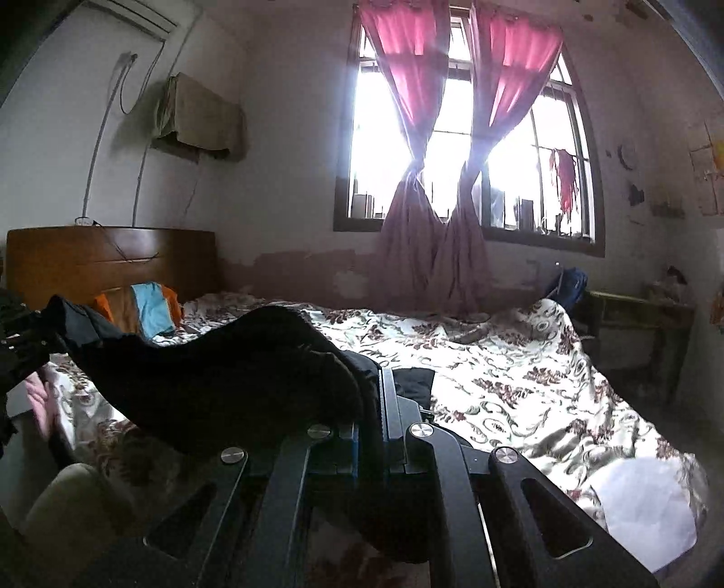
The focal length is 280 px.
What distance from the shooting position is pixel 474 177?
1387 mm

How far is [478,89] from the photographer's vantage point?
121.0 centimetres

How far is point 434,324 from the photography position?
1.247m

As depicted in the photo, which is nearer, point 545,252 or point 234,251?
point 545,252

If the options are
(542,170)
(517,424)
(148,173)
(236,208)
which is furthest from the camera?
(236,208)

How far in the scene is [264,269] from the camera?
1.713m

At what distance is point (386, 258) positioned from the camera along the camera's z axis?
59.76 inches

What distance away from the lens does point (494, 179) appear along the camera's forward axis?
1.392m

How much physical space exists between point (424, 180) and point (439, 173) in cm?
10.2

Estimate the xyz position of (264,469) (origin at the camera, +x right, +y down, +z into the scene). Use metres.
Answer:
(-0.027, 0.044, 0.063)

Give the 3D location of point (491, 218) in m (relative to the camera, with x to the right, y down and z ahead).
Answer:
(0.732, -0.495, 1.411)

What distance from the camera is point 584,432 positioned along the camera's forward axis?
0.391m

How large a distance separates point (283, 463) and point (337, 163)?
1.721 meters

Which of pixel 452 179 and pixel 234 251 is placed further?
pixel 234 251

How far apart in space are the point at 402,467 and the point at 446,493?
17mm

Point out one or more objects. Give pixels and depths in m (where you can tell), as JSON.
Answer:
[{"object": "small table", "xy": [643, 312]}, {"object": "dark garment", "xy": [235, 371]}, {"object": "quilt", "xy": [521, 371], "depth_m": 0.819}]

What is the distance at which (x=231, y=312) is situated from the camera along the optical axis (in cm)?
141.7

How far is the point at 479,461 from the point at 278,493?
0.054 m
